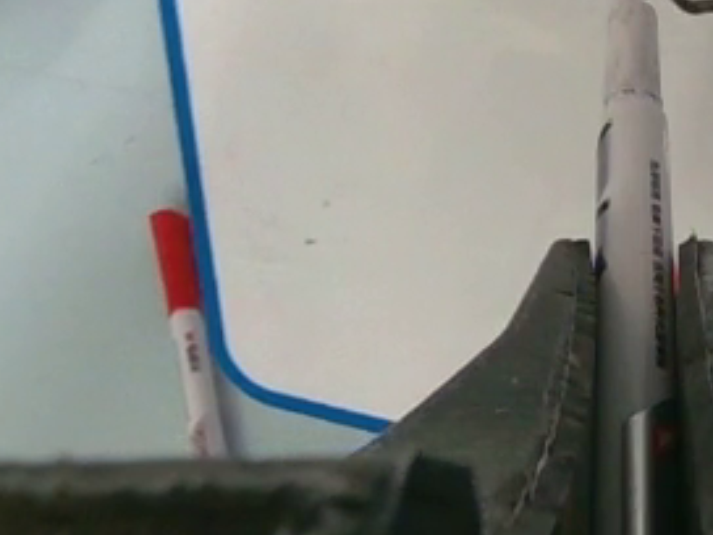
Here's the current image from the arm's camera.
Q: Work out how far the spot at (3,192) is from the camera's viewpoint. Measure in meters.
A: 0.488 m
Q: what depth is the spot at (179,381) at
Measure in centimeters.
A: 42.1 cm
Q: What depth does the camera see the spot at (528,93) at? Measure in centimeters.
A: 27.8 cm
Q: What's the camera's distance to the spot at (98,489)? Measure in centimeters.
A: 3.9 cm
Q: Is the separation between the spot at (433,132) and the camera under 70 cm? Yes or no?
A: yes
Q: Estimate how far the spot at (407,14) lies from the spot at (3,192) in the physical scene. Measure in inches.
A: 9.8 in
